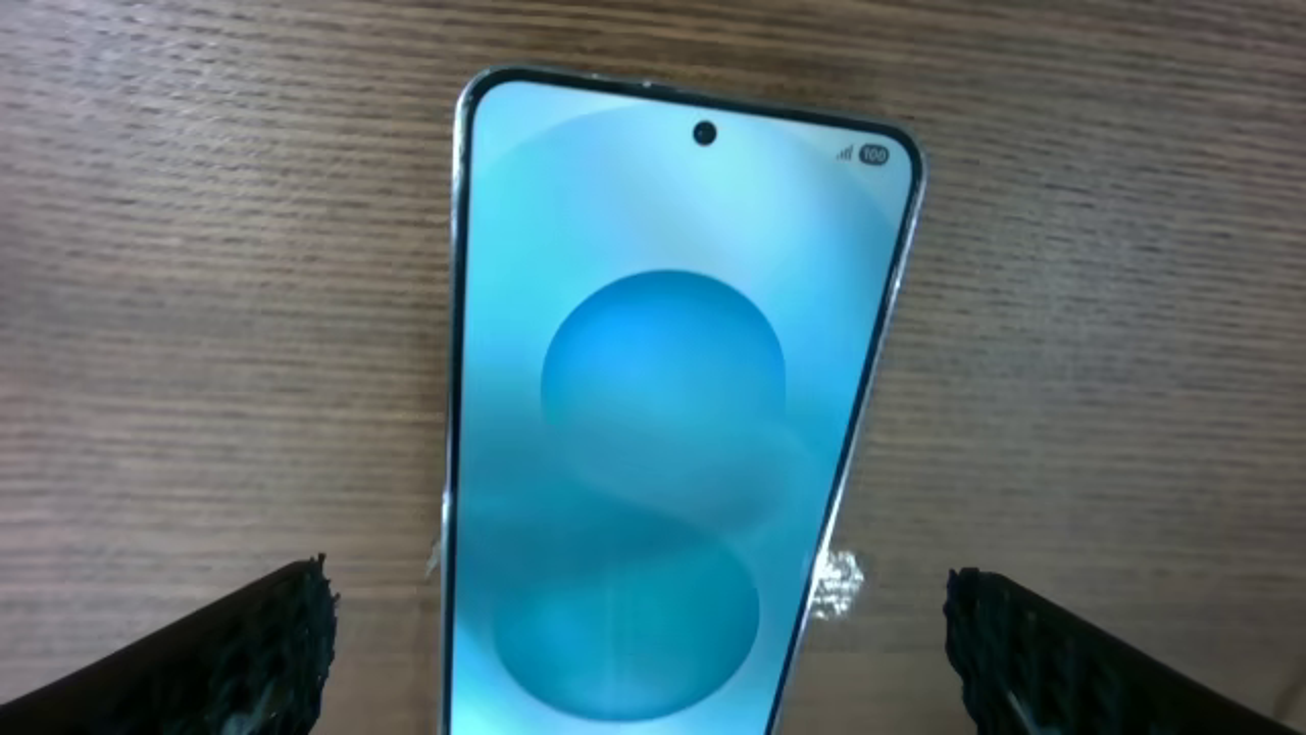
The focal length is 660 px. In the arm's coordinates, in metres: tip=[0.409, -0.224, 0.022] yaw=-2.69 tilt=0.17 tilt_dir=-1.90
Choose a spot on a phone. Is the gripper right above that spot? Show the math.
Phone: at (686, 221)
Where the gripper would land: (633, 518)
Error right in the image ≈ 0.007 m
Error up in the image ≈ 0.051 m
Image right, in the arm's axes = (cos(yaw), sin(yaw)) = (cos(-2.69), sin(-2.69)) = (-0.900, -0.436)
Image up, in the arm's axes = (-sin(yaw), cos(yaw)) = (0.436, -0.900)
Move = error right × image right + error up × image up = 0.007 × (-0.900, -0.436) + 0.051 × (0.436, -0.900) = (0.016, -0.049) m
Goal = tip + move = (0.409, -0.224) + (0.016, -0.049) = (0.425, -0.273) m
Length of the move = √(0.016² + (-0.049)²) = 0.052 m
Lined up (within 0.02 m)? 0.052 ≥ 0.02, so no
